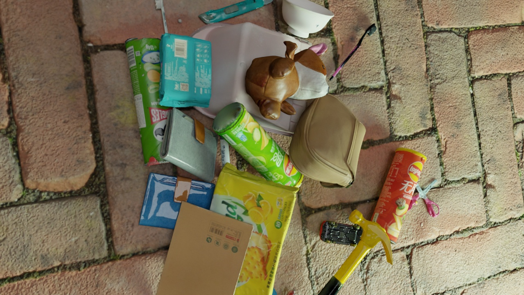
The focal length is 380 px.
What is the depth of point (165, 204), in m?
0.714
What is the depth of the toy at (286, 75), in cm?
72.2
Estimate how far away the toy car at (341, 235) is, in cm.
84.3
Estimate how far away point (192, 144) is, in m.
0.688
